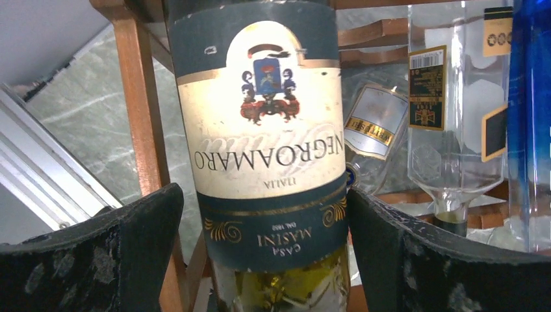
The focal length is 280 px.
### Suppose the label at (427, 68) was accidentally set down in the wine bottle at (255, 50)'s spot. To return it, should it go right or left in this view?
right

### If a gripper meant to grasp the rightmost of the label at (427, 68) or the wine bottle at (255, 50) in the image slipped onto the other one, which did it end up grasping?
the wine bottle

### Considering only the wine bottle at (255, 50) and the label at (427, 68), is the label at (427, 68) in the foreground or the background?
the background

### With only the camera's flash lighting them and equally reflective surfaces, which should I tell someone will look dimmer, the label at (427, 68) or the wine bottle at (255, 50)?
the label

